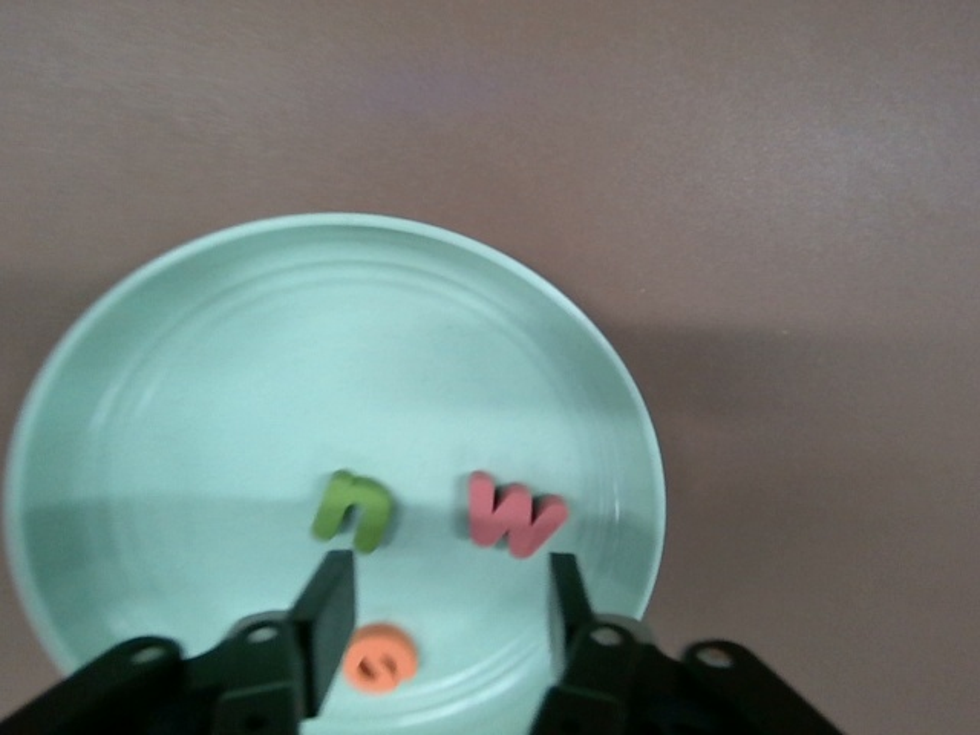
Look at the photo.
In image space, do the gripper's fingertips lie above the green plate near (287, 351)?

no

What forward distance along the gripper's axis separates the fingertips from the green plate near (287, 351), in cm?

3.3

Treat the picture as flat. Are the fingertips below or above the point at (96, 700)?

above

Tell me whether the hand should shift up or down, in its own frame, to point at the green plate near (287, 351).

up

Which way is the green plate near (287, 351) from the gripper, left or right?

left

